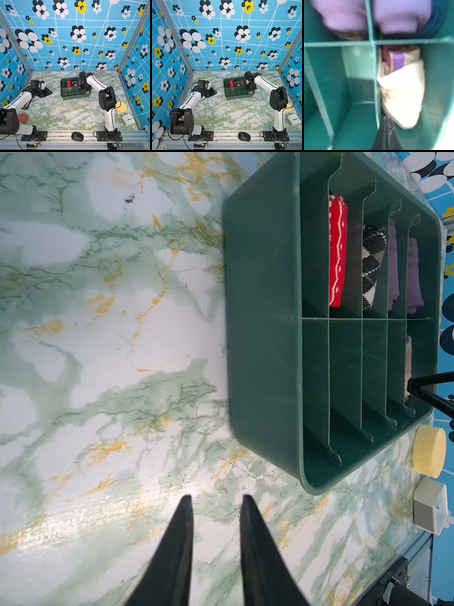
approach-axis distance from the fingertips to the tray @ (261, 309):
0.120 meters
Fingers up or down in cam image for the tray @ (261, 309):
up
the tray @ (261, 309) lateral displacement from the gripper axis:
0.036 meters to the right
